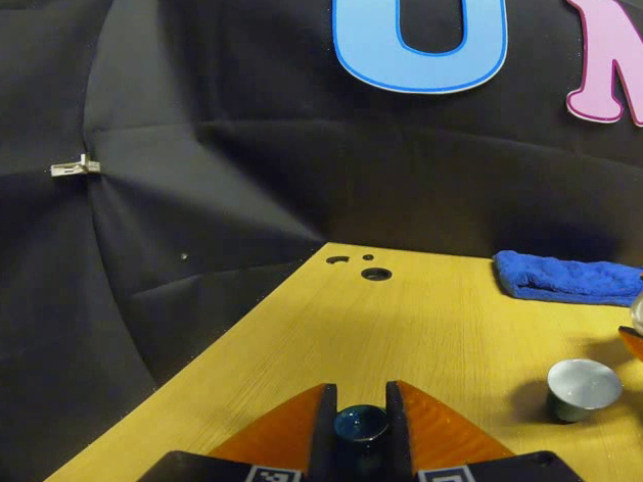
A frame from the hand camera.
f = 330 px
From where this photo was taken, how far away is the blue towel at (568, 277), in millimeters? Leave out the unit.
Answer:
474
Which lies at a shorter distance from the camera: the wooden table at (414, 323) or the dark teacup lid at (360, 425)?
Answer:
dark teacup lid
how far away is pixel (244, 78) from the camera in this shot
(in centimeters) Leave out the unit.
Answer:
53.9
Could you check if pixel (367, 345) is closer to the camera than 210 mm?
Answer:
no
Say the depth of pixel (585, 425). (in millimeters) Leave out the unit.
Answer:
185
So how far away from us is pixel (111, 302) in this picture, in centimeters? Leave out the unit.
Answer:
53.5
